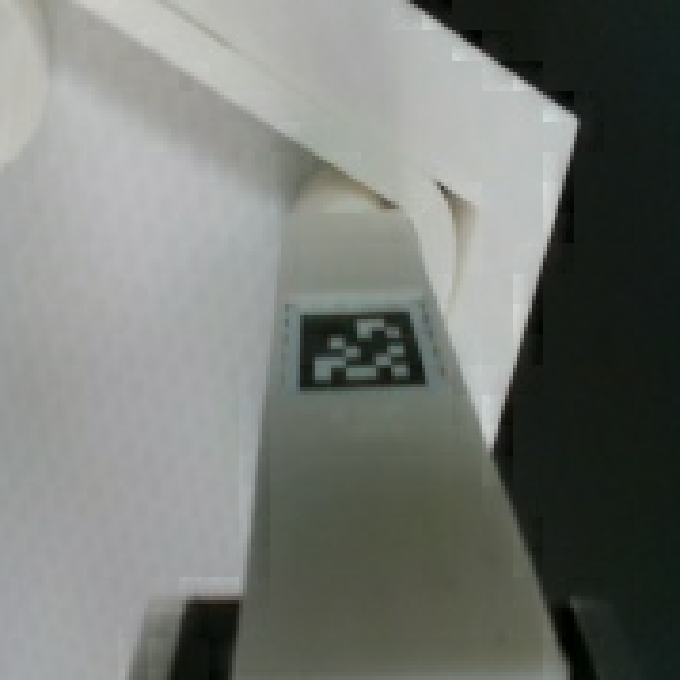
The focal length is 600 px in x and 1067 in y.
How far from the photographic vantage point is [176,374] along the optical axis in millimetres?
186

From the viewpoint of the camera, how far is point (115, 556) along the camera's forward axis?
0.645 ft

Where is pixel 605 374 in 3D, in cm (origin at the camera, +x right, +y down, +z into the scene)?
(8.8, 0.6, 19.9)

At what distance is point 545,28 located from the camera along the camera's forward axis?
0.176 m

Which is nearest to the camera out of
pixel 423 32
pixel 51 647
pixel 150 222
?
pixel 423 32

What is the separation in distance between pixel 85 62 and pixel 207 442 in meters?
0.072

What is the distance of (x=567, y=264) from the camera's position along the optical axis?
7.50 inches

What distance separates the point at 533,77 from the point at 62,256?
5.60 inches

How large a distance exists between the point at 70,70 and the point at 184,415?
65 millimetres

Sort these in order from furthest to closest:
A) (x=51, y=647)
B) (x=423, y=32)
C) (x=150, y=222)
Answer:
1. (x=51, y=647)
2. (x=150, y=222)
3. (x=423, y=32)

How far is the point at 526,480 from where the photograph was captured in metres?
0.205

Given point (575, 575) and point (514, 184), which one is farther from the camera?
point (575, 575)

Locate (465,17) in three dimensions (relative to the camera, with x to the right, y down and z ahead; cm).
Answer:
(3.6, -5.3, 17.3)

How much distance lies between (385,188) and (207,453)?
0.080 m

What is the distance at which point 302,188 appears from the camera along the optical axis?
17.7 cm

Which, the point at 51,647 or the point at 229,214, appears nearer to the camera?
the point at 229,214

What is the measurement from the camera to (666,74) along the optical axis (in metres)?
0.182

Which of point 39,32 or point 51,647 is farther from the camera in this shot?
point 51,647

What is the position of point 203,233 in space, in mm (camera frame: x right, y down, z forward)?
(-41, -18, 178)

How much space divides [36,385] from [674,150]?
200mm

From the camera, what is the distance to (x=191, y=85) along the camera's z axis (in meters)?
0.170

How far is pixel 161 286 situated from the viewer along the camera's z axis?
0.592 ft

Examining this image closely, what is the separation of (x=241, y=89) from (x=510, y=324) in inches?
3.10
